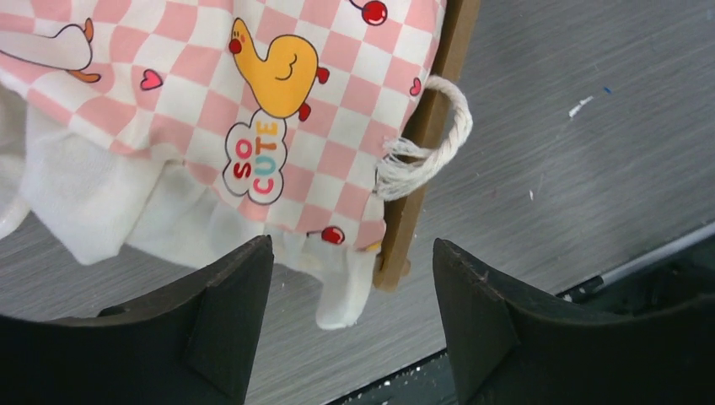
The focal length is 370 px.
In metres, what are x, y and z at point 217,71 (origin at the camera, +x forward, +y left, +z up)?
(0.153, 0.059, 0.056)

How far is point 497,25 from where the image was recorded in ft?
1.01

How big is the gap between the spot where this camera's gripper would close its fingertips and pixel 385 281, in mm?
70

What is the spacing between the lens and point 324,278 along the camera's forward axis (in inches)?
8.32

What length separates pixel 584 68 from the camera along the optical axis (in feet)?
1.04

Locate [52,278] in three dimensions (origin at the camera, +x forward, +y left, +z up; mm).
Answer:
(294, 248, -60)

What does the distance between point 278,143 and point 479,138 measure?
0.20 metres

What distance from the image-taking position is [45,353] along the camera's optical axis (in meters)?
0.05

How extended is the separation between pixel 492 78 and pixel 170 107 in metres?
0.26

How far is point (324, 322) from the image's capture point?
24.2cm

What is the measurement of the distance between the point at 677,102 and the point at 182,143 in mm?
411

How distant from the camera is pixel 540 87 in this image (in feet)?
1.04

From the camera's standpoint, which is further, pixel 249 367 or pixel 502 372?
pixel 249 367

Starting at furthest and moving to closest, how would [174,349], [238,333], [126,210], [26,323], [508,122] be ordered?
1. [508,122]
2. [126,210]
3. [238,333]
4. [174,349]
5. [26,323]

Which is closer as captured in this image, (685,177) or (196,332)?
(196,332)

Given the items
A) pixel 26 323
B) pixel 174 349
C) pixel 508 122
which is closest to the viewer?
pixel 26 323

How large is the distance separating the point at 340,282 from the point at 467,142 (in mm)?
179

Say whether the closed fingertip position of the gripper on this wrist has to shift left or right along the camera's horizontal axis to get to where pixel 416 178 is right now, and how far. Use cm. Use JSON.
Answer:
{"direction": "right", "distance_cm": 3.1}

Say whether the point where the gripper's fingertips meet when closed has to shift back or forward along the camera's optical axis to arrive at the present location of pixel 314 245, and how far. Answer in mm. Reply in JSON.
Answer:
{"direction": "forward", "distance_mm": 38}

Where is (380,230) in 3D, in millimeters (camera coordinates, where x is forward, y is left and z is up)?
(189, -12, -13)

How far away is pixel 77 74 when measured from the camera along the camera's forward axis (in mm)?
147

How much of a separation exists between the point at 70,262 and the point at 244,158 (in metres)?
0.23

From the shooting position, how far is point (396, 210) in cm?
21.0

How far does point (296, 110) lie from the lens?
0.17 metres

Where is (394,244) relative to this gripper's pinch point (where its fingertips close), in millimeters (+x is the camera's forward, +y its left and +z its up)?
(56, -23, -4)

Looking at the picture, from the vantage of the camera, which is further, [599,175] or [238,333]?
[599,175]

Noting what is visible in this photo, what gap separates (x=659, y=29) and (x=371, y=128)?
32.3 cm
